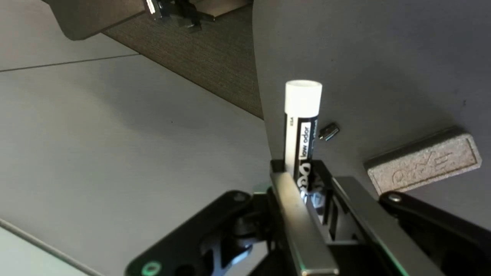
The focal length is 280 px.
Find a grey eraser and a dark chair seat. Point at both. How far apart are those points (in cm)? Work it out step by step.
Grey eraser: at (426, 165), depth ~ 36.2 cm
Dark chair seat: at (383, 92), depth ~ 36.5 cm
Difference across the image ~ 10.9 cm
Depth difference = 36.5 - 36.2 = 0.3 cm
Distance = sqrt(difference across the image**2 + depth difference**2) = sqrt(10.9**2 + 0.3**2) = 10.9 cm
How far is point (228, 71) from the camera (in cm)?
113.5
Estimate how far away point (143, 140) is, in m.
0.69
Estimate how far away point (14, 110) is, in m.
0.57
